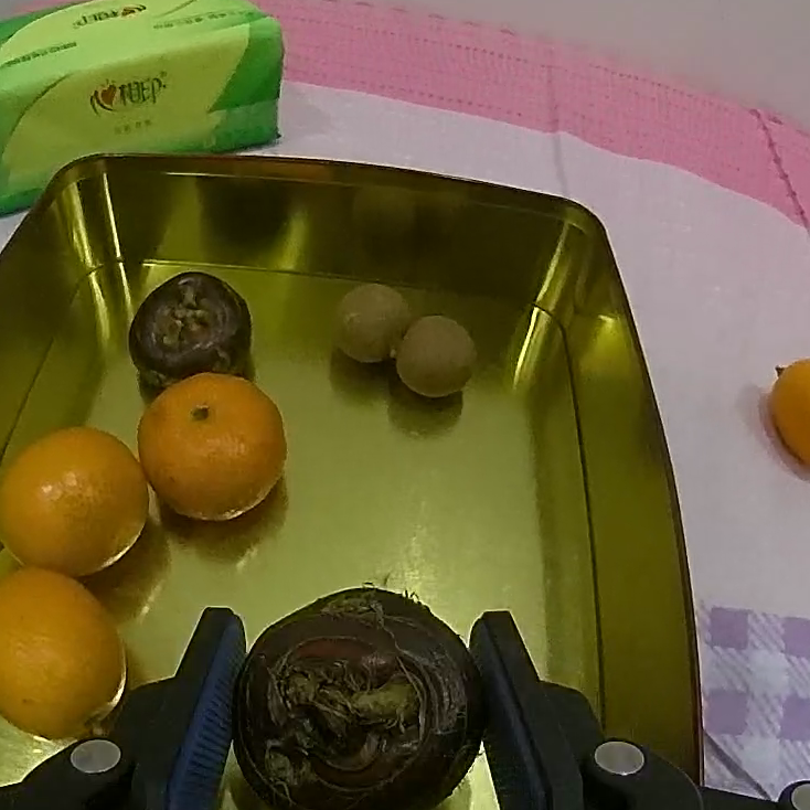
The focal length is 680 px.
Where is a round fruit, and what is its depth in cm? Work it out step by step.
Pixel: (213, 447)
Edge pixels: (138, 446), (286, 446)
Size in the image = 286 − 138 = 148 px
Real size ≈ 3.7 cm
Depth = focal length × real size ÷ size in the image = 680 × 3.7 ÷ 148 = 17.0 cm
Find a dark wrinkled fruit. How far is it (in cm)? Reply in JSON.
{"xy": [360, 702], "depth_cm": 9.2}
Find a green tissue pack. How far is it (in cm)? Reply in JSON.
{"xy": [158, 68], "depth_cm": 23.3}
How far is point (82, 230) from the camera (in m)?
0.208
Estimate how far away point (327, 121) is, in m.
0.305
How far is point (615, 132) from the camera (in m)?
0.328
